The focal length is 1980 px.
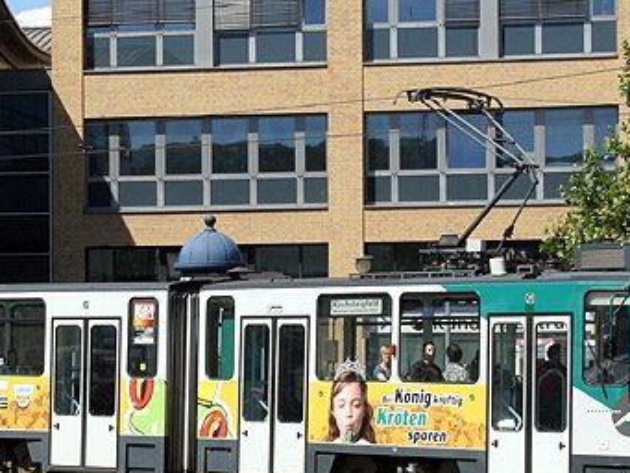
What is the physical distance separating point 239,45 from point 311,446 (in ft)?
80.3

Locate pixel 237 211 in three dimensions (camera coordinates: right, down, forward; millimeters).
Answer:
(-1929, -619, 49284)

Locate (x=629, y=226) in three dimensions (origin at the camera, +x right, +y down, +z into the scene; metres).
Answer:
(5.72, -0.18, 36.22)

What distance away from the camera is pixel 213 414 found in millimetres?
27546

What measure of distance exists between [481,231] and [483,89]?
3513mm

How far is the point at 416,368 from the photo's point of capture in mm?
25552

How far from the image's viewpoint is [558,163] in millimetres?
47914

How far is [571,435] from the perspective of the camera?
2397cm

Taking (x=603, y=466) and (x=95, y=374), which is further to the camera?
(x=95, y=374)

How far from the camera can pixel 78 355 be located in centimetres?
2919

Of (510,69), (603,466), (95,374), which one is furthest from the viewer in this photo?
(510,69)

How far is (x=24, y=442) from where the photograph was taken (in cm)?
3013

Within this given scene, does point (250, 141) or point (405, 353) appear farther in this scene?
point (250, 141)

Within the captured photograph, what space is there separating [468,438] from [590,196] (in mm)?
12732

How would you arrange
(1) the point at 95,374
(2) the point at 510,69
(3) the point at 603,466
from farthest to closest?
(2) the point at 510,69 > (1) the point at 95,374 > (3) the point at 603,466

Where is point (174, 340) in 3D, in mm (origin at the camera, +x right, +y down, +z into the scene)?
(-1990, 1480, 28060)

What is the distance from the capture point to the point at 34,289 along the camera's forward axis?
2975cm

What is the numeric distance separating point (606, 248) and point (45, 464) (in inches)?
382

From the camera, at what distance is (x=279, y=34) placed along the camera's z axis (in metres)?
49.5

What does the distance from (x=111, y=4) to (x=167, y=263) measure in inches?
264

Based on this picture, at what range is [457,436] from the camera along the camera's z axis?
25.1 m

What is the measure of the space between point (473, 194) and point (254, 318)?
864 inches

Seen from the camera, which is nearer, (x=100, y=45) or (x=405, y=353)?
(x=405, y=353)
